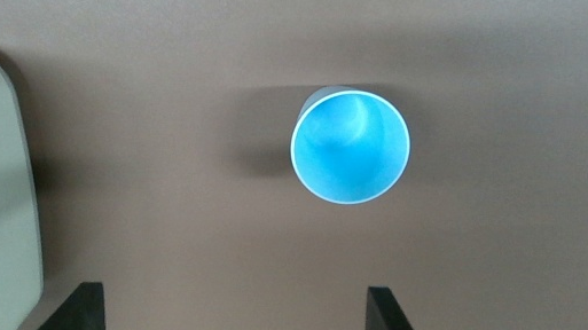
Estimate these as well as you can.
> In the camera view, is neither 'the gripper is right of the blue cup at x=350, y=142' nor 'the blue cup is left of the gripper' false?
no
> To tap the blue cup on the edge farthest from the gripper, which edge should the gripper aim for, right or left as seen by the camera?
right
